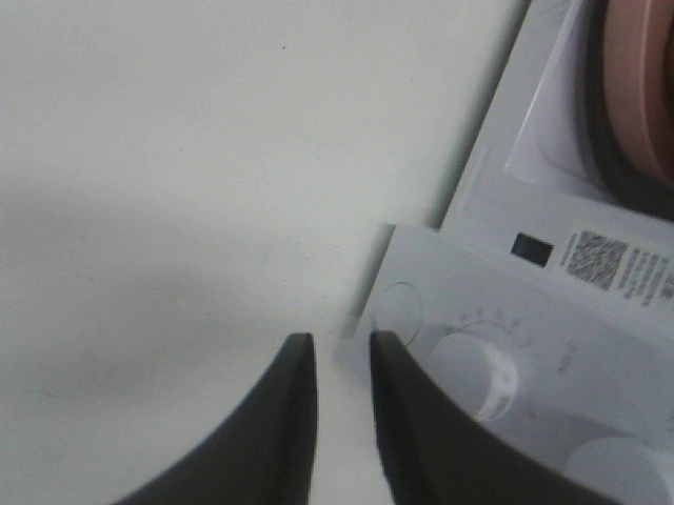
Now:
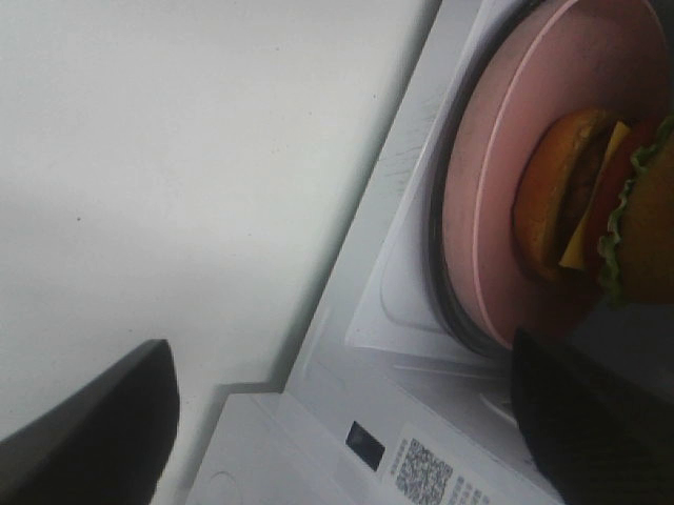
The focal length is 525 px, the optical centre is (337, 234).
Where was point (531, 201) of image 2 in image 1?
out of view
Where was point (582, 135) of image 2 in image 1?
out of view
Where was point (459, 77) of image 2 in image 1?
out of view
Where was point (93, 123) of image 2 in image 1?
out of view
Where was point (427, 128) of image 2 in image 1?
out of view
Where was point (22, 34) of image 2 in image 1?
out of view
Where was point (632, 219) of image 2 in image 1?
out of view
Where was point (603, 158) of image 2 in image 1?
out of view
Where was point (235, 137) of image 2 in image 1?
out of view
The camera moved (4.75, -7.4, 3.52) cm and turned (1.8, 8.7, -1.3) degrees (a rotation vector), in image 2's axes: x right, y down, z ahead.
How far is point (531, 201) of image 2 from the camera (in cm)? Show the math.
Same point in image 1: out of view, so can't triangulate
Estimated depth: about 30.1 cm
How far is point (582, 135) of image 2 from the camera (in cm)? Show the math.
Same point in image 1: out of view, so can't triangulate
Estimated depth: about 29.2 cm
